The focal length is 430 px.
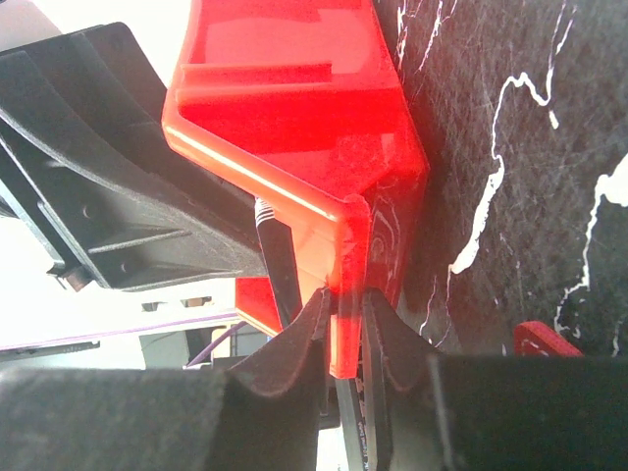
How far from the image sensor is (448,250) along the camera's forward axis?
0.135 metres

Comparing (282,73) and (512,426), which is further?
(282,73)

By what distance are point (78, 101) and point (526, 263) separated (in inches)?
7.03

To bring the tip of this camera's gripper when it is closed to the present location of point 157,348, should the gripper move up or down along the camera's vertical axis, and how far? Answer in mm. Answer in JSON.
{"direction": "down", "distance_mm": 270}

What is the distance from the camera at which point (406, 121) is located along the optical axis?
140 mm

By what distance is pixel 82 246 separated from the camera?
18.6 cm

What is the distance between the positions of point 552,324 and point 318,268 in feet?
0.233

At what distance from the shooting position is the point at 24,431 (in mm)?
32

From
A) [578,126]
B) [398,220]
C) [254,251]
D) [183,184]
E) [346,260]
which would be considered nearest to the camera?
[578,126]

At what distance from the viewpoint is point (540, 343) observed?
75mm

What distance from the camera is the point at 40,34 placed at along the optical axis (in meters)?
0.192

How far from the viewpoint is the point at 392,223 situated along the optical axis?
5.49 inches

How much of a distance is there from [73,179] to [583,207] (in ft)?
0.599

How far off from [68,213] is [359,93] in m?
0.127

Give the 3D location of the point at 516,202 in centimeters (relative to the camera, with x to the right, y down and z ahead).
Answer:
(4.5, -0.7, 9.1)

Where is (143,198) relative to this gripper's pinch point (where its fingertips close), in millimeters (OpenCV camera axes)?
(-76, -35, 19)

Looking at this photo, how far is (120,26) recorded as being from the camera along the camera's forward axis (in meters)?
0.192

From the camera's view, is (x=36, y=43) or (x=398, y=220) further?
(x=36, y=43)

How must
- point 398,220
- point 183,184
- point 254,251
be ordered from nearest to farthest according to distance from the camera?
point 398,220, point 254,251, point 183,184

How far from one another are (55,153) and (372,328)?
133mm

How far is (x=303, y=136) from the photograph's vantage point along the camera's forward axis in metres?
0.133

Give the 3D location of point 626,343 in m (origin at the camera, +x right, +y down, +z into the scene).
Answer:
(0.049, 0.017, 0.062)

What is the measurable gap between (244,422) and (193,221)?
0.137 meters

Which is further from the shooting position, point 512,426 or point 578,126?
point 578,126

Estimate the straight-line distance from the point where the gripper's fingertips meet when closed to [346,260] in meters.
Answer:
0.034

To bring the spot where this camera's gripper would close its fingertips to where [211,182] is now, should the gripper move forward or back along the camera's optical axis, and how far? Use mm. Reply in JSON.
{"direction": "forward", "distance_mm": 42}

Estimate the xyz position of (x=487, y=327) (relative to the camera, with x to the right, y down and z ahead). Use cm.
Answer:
(4.8, 2.5, 11.3)
